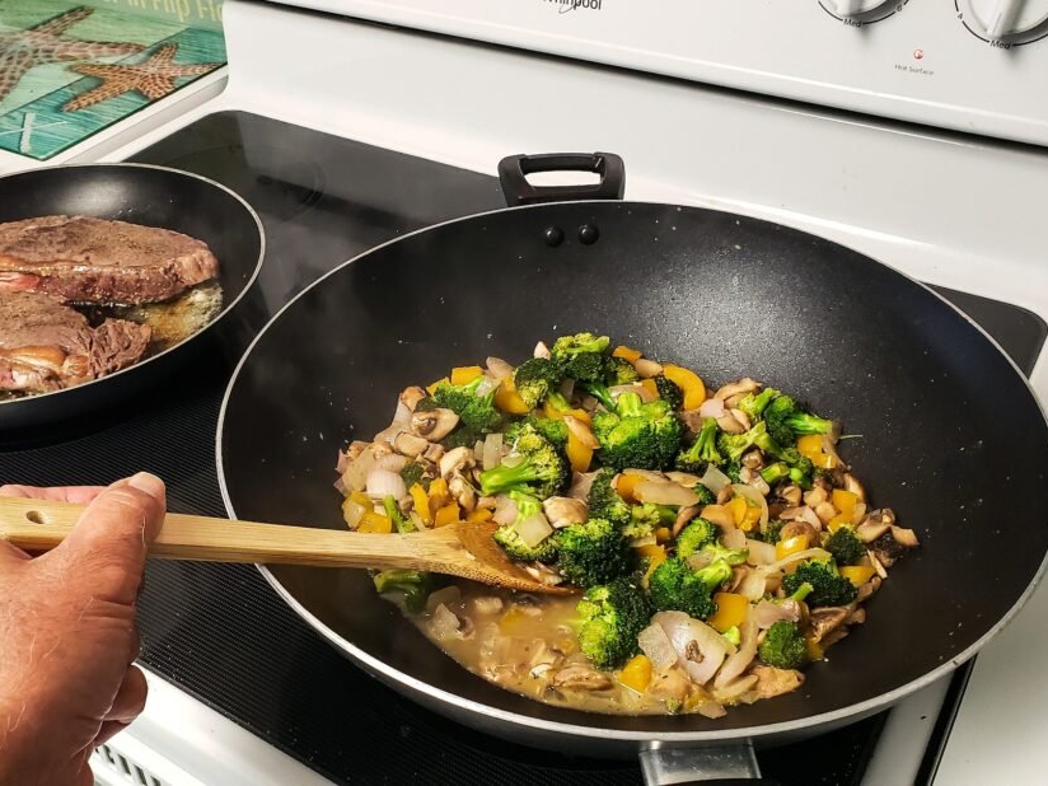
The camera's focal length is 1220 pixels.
In reality, the broccoli floret at pixel (637, 434) is thirty-nine millimetres wide.
The wooden spatula at pixel (282, 544) sits five hundred thirty-one millimetres from the camera.
